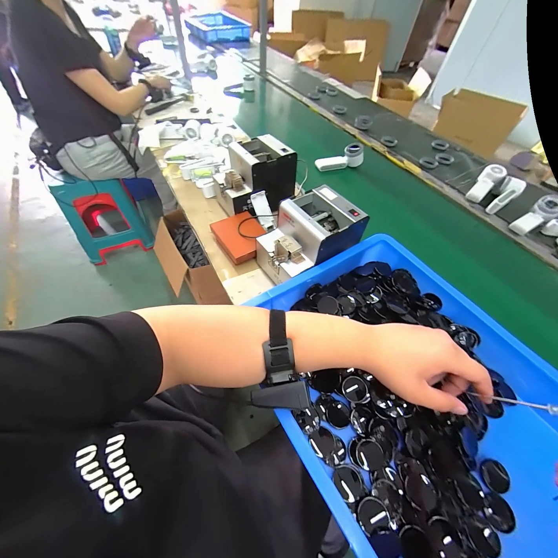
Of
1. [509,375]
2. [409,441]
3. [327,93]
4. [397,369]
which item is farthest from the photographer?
[327,93]

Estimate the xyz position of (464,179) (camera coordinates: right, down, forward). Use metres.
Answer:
(0.634, -0.341, 0.822)

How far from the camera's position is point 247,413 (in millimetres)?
1024

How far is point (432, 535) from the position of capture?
289 millimetres

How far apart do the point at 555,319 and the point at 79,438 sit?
1026 millimetres

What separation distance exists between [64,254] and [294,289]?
1.709 m

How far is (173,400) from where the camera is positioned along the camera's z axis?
469mm

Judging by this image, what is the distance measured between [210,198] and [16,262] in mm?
1562

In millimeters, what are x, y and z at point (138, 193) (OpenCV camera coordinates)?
(-879, -537, 1507)

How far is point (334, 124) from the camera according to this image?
3.498 feet

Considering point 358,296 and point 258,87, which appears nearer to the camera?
point 358,296

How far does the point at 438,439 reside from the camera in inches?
13.85

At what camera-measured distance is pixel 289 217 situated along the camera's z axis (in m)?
0.460

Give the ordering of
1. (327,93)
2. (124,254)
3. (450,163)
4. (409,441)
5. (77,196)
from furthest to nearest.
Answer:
1. (124,254)
2. (327,93)
3. (77,196)
4. (450,163)
5. (409,441)

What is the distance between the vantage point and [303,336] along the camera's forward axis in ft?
0.948

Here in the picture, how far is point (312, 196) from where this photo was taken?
0.502m

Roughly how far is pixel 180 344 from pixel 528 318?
0.923 metres

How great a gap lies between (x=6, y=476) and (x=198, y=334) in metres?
0.174

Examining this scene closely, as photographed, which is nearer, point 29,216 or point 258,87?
point 258,87

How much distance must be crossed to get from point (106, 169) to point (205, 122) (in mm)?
598

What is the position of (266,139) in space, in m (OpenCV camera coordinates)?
(-0.033, -0.367, 0.635)

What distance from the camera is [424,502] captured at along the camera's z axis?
307 millimetres

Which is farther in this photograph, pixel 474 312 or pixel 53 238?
pixel 53 238
